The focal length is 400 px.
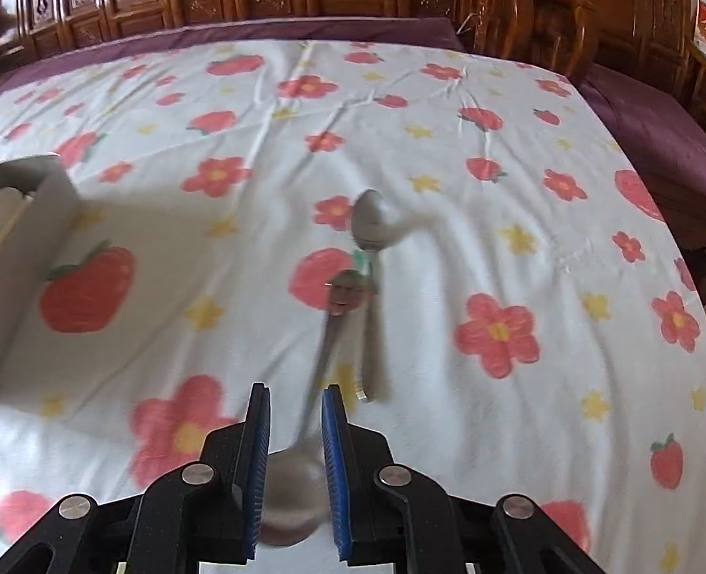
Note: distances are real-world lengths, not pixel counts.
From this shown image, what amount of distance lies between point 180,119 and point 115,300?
0.237 m

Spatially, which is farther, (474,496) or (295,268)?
(295,268)

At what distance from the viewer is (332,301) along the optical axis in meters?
0.235

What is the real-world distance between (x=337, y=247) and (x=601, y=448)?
207mm

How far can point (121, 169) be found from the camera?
1.043 feet

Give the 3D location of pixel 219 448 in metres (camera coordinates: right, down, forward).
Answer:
(-0.031, 0.039, 0.087)

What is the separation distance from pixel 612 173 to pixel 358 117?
0.895ft

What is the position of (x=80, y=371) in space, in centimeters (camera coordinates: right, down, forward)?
(-16.1, 5.1, 19.6)

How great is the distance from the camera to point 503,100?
0.418 metres

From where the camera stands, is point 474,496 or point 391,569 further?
point 474,496

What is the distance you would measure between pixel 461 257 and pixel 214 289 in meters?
0.161

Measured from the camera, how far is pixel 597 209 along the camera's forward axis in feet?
1.005

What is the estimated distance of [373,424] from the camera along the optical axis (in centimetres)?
19.1

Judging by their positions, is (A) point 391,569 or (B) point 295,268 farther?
(B) point 295,268

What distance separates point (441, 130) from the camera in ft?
1.180

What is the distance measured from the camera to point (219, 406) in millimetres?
192

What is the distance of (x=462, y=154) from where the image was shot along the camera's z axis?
13.28 inches
